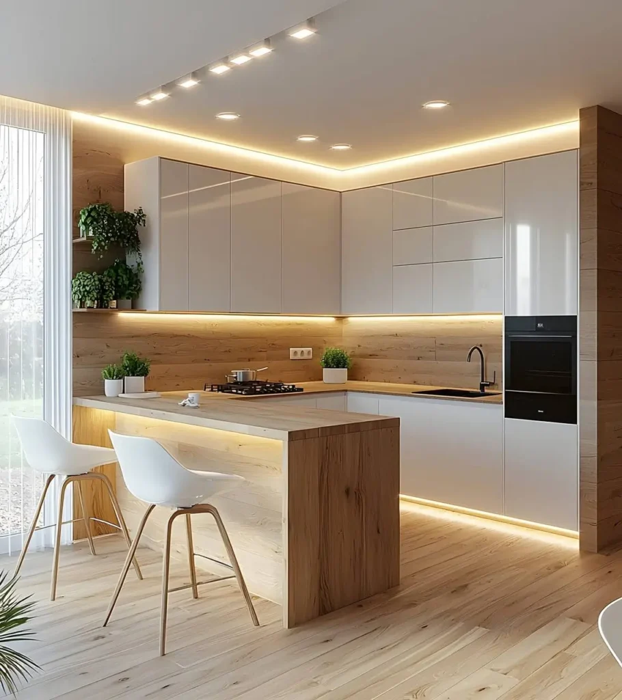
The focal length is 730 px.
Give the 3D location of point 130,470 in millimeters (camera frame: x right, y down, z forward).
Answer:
(-759, 509, 3062)

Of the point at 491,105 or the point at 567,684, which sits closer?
the point at 567,684

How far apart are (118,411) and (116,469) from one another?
589 mm

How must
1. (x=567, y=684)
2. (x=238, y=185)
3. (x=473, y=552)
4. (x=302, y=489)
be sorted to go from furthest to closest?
(x=238, y=185) → (x=473, y=552) → (x=302, y=489) → (x=567, y=684)

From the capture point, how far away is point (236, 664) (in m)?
2.82

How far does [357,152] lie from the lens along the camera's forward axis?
216 inches

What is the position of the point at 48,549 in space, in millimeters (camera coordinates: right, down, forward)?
(-1555, 1182, 4309)

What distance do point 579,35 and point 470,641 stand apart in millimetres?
2702

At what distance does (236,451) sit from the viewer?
3637mm

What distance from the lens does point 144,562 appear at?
400 centimetres

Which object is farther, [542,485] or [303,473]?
[542,485]

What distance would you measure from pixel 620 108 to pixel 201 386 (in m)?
3.28

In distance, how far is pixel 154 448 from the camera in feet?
9.59

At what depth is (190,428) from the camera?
3.96 m

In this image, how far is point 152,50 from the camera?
3.42 m

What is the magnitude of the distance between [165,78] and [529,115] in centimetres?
222

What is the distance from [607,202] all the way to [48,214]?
3.35 meters

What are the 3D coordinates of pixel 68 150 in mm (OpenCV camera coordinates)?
(-1488, -1228, 4461)

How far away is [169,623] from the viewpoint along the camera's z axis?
3.21 metres

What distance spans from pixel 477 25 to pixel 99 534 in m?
3.59

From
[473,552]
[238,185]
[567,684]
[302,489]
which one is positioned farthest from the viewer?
[238,185]

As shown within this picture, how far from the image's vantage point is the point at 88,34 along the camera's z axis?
323 centimetres
